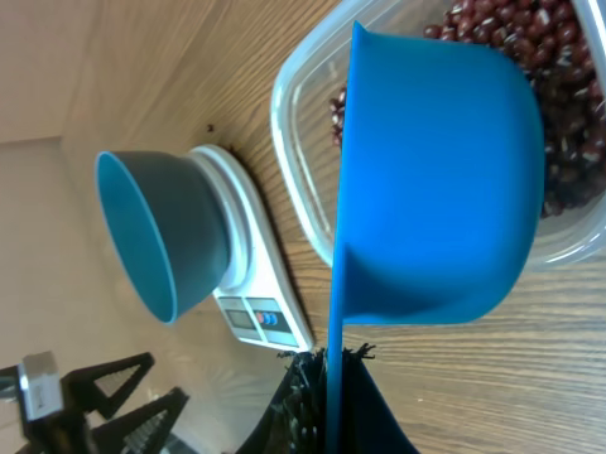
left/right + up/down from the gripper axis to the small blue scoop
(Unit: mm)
Right 25 millimeters, up 42 millimeters.

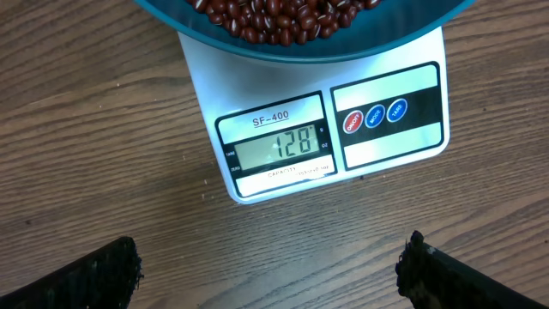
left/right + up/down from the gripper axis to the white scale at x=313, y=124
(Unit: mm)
Right 25 millimeters, up 12 millimeters.

